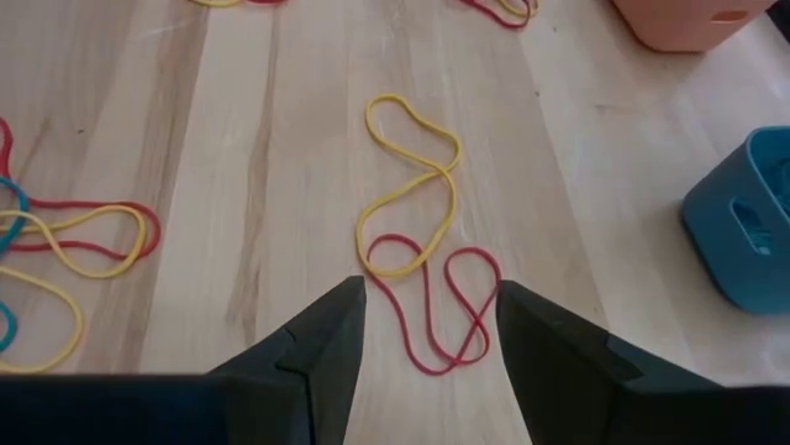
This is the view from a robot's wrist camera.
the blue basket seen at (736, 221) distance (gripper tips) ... 0.212 meters
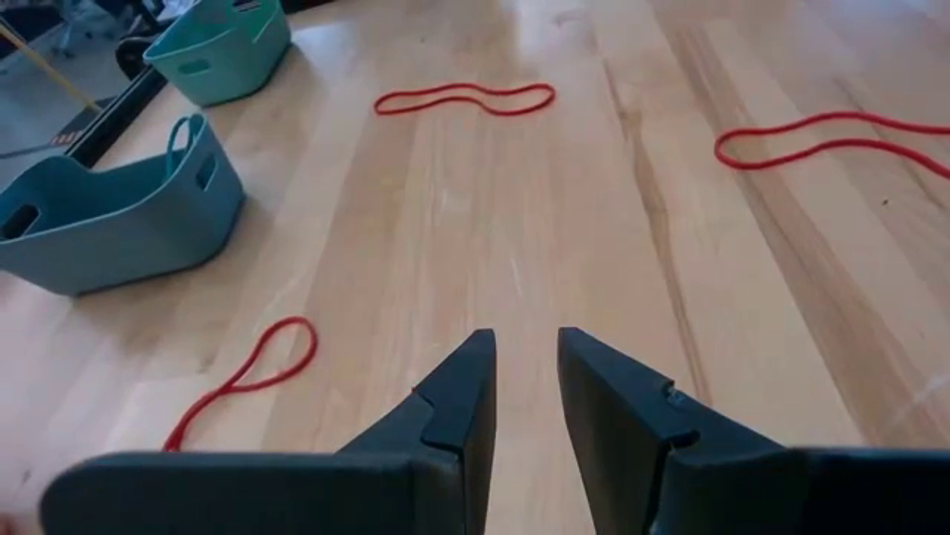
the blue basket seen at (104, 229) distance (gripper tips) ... 0.281 meters
